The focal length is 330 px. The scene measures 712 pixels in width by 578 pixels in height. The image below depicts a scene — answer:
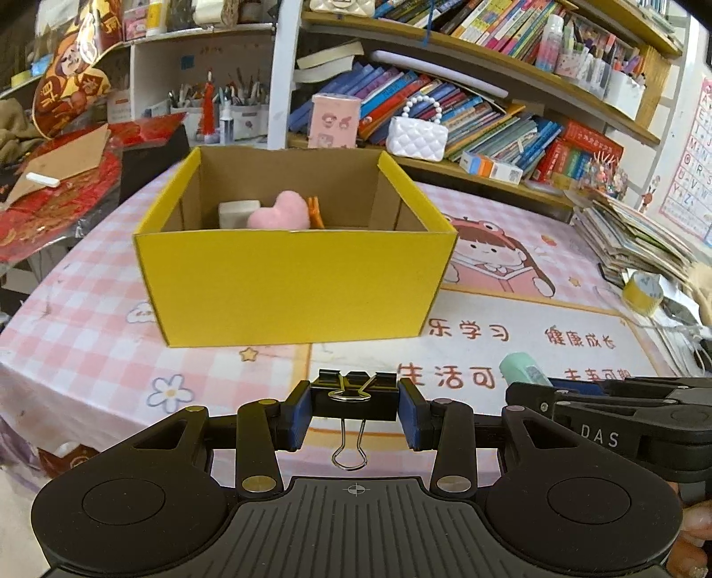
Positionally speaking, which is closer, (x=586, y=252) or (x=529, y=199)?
(x=586, y=252)

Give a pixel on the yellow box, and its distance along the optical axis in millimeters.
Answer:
[294, 284], 245 millimeters

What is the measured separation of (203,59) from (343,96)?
23.95 inches

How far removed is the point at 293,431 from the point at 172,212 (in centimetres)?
25.7

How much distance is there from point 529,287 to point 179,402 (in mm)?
455

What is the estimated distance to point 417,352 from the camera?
31.3 centimetres

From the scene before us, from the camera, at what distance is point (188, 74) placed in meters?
0.729

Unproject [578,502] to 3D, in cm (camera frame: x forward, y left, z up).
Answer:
(4.6, -4.4, -3.9)

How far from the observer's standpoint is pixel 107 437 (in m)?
0.228

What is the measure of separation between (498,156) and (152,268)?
77.6cm

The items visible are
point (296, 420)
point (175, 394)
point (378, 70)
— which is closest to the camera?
point (296, 420)

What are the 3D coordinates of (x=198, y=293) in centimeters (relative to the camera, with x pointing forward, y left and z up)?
(23.2, 12.1, 1.0)

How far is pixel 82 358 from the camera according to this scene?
9.14 inches

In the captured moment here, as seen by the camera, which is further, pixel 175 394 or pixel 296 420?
pixel 175 394

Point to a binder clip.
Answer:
(354,394)

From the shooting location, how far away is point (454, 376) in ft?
0.979

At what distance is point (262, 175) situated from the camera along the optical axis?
384 millimetres

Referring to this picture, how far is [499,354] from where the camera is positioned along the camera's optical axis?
12.93 inches

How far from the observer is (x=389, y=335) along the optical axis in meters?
0.315
